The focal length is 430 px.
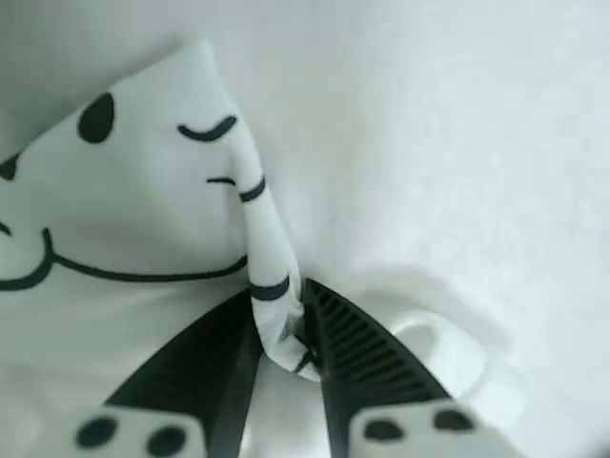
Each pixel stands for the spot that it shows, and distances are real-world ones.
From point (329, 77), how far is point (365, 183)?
2.5 cm

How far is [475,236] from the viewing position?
0.336 feet

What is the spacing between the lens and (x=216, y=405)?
0.085 meters

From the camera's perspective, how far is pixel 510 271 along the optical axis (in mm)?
107

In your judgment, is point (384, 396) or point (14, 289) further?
point (14, 289)

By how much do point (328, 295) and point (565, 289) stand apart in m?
0.060

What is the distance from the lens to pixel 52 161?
0.099 m

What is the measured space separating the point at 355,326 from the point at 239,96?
5.8cm

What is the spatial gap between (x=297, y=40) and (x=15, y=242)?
0.282 feet

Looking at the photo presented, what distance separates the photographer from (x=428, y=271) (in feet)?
0.359

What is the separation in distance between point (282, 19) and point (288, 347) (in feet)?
0.266

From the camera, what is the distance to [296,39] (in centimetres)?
8.3

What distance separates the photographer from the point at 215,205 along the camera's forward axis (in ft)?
0.343

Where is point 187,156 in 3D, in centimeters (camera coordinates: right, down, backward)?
(-2.9, -1.6, -9.8)

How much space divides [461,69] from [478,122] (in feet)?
0.038

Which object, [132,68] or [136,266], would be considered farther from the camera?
[136,266]

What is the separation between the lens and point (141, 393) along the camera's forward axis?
8.5cm

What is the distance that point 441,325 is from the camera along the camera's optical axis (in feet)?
0.380

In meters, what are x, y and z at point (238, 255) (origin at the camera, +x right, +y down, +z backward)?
(-0.020, 0.007, -0.113)

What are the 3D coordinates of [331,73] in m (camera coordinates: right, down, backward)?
(0.003, -0.031, -0.086)
